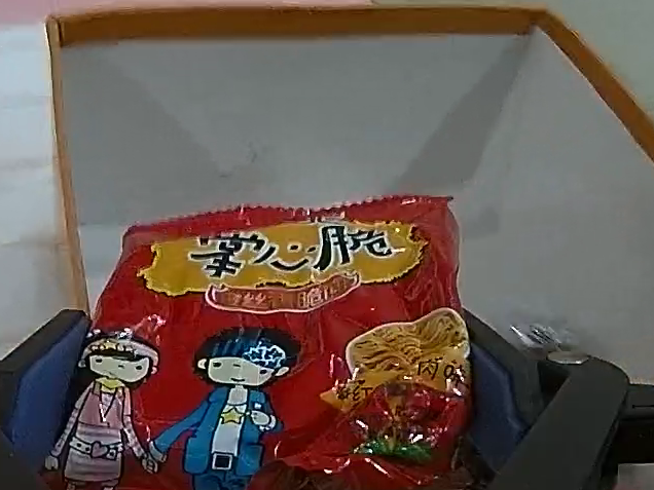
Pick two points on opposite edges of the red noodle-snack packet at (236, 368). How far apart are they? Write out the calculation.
Real span ≈ 6.4 cm
Edges: (78, 394), (466, 331)
Span in the image = sqrt((466 - 78)^2 + (394 - 331)^2) = 393 px
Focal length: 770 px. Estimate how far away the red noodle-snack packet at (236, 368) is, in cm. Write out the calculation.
Distance from the camera = focal length * real span / span in the image = 770 * 6.4 / 393 = 12.5 cm
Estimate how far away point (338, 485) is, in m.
0.11
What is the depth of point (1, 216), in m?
0.34
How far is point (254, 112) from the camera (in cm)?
31.1
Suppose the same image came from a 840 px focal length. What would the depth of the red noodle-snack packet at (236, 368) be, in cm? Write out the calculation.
Distance from the camera = focal length * real span / span in the image = 840 * 6.4 / 393 = 13.7 cm
